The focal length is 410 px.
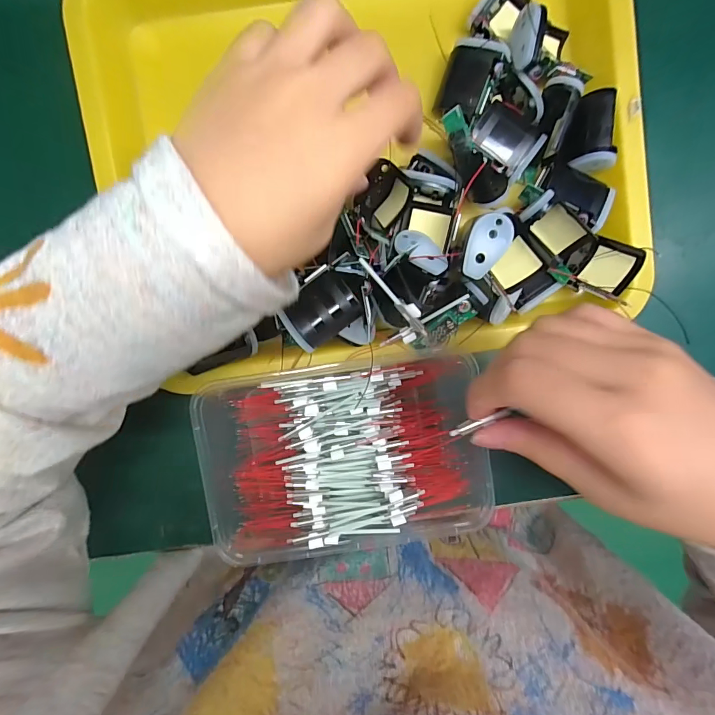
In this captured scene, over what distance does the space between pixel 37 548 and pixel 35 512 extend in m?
0.018

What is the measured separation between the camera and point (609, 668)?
0.619 ft

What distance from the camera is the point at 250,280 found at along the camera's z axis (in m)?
0.148

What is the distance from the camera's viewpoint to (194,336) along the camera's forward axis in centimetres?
15.9

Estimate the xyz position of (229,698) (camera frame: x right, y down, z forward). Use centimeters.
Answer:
(-5.6, 15.0, 18.1)

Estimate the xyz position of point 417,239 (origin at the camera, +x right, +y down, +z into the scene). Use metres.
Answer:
(0.036, -0.071, 0.248)

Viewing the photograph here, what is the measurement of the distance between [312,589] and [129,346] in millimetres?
179

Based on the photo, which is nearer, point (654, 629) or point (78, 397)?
point (78, 397)

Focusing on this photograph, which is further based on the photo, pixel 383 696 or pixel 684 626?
pixel 684 626

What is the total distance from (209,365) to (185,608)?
181 millimetres

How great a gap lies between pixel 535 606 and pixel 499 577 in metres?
0.026

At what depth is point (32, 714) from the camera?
160 mm

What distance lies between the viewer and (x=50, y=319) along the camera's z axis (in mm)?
139

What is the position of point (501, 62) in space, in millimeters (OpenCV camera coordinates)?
(86, -177, 246)

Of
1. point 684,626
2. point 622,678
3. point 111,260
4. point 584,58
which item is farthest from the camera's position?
point 584,58

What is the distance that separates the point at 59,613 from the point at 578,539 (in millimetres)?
324

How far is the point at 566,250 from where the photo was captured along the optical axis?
10.30 inches

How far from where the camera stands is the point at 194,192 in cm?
13.3

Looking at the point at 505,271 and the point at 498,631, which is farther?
the point at 505,271

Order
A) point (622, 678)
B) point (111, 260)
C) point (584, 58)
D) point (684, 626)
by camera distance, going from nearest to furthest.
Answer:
point (111, 260) → point (622, 678) → point (684, 626) → point (584, 58)

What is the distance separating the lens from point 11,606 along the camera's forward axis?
180 mm

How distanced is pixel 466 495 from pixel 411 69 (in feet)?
0.908

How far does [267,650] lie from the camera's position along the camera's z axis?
20.2cm
